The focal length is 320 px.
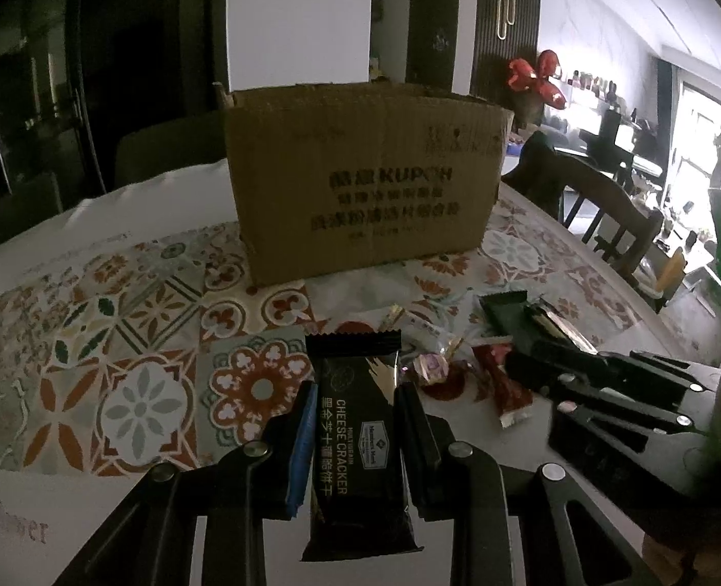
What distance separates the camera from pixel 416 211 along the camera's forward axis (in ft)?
0.843

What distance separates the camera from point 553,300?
26.2 cm

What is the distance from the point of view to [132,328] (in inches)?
8.61

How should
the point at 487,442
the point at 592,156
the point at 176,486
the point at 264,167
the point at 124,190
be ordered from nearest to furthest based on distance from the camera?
the point at 176,486 < the point at 487,442 < the point at 264,167 < the point at 124,190 < the point at 592,156

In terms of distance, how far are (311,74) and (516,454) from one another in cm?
141.6

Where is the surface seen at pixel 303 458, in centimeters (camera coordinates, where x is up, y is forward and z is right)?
(-4.4, 7.6, -1.6)

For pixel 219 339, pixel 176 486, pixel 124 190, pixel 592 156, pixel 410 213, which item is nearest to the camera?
pixel 176 486

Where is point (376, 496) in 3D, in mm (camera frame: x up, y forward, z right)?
(-65, 86, 5)

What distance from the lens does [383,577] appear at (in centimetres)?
10.4

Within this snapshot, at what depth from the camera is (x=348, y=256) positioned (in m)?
0.267

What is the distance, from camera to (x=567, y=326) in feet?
0.704

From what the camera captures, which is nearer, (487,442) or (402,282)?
(487,442)

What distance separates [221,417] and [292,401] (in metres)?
0.046

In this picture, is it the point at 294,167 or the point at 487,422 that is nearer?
the point at 487,422

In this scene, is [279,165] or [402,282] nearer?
[279,165]

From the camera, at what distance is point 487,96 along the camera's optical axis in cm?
205.7

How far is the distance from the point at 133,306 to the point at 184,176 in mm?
372

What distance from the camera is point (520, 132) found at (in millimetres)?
2144

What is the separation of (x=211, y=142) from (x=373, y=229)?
1.694 ft

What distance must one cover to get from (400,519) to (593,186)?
2.114ft

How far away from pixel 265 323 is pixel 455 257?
0.194 meters

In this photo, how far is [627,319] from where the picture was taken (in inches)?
9.69

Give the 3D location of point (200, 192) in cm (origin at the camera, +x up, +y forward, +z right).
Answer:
(16.2, 43.2, -24.9)
